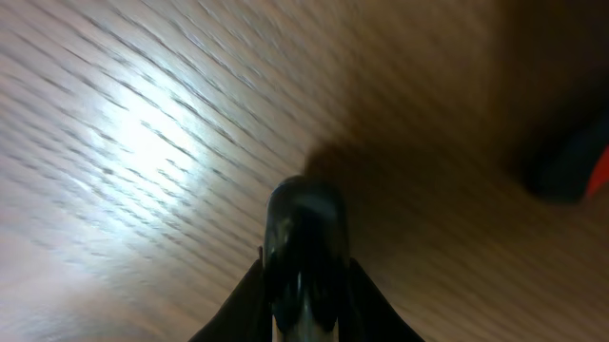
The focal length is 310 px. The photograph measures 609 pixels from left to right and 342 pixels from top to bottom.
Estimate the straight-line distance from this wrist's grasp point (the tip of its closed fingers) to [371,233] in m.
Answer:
0.027

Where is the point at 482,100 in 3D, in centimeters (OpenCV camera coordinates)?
(4.7, -1.8, 8.0)

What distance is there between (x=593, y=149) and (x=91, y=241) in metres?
0.148

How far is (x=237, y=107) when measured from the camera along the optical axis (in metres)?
0.084

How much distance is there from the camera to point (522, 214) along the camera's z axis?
93 millimetres

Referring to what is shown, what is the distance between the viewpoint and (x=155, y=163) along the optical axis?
9.2 cm

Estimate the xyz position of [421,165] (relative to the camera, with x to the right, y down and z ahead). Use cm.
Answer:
(3.4, -0.1, 8.8)

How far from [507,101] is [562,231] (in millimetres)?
48

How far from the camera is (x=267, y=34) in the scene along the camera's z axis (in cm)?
7.6

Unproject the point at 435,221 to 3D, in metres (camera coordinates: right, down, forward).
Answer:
(0.041, 0.016, 0.095)

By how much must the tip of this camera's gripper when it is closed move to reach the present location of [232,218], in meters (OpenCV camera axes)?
(-0.022, -0.019, 0.004)

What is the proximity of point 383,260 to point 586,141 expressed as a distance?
63 mm

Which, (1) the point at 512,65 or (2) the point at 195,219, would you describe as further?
(2) the point at 195,219

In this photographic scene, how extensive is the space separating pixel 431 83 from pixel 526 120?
2.8 centimetres

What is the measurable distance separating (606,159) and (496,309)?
0.208 feet

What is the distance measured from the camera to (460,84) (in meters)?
0.079

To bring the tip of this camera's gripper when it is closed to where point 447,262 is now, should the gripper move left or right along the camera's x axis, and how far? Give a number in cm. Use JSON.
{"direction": "right", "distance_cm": 4.8}

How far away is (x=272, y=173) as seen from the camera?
0.300ft

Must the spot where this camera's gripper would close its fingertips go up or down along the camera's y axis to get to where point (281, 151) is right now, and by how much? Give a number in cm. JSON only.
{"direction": "up", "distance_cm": 4.0}

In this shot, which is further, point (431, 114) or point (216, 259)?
point (216, 259)

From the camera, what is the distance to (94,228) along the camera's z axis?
10.2cm

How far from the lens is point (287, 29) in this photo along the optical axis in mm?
75

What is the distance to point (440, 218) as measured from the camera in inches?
3.73

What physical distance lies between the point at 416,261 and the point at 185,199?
0.254 feet
